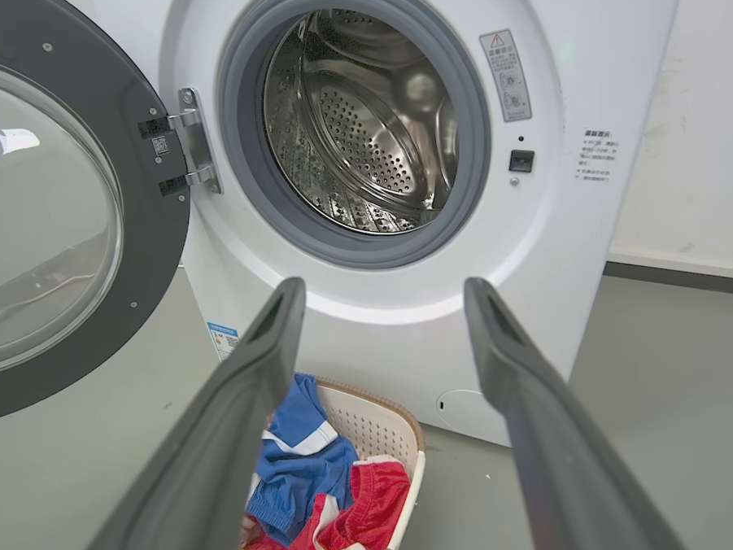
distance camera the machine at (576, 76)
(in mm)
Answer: 328
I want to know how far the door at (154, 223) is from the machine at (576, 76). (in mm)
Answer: 492
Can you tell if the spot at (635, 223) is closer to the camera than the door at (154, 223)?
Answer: no
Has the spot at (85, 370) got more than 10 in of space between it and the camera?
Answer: yes
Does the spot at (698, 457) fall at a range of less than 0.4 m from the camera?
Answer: no
